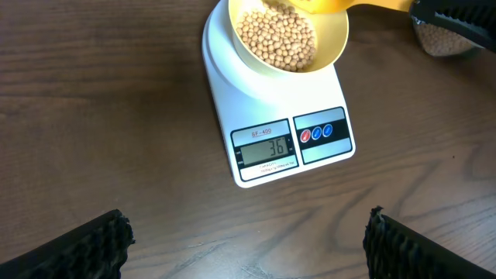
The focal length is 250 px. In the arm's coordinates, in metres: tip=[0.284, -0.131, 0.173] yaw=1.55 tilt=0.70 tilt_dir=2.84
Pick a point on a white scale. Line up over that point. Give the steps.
White scale: pixel (283, 113)
Going straight down, the gripper lands at: (209, 206)
Gap right in the picture ≈ 0.074 m
Gap up in the picture ≈ 0.102 m
Picture right, in the arm's axes = (cos(yaw), sin(yaw)) = (cos(1.55), sin(1.55)) = (0.021, 1.000)
Picture up, in the arm's axes = (-sin(yaw), cos(yaw)) = (-1.000, 0.021)
Move = gap right × picture right + gap up × picture up = 0.074 × (0.021, 1.000) + 0.102 × (-1.000, 0.021) = (-0.100, 0.076) m
New position = tip + move = (0.284, -0.131) + (-0.100, 0.076) = (0.184, -0.055) m
Length of the move = √((-0.100)² + 0.076²) = 0.126 m
Lined up already (within 0.02 m)? 0.126 ≥ 0.02, so no
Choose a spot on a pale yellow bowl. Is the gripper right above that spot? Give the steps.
Pale yellow bowl: pixel (329, 23)
Going straight down, the gripper lands at: (209, 206)
Gap right in the picture ≈ 0.110 m
Gap up in the picture ≈ 0.189 m
Picture right, in the arm's axes = (cos(yaw), sin(yaw)) = (cos(1.55), sin(1.55)) = (0.021, 1.000)
Picture up, in the arm's axes = (-sin(yaw), cos(yaw)) = (-1.000, 0.021)
Move = gap right × picture right + gap up × picture up = 0.110 × (0.021, 1.000) + 0.189 × (-1.000, 0.021) = (-0.187, 0.114) m
New position = tip + move = (0.284, -0.131) + (-0.187, 0.114) = (0.097, -0.017) m
Length of the move = √((-0.187)² + 0.114²) = 0.219 m
Lined up (within 0.02 m)? 0.219 ≥ 0.02, so no
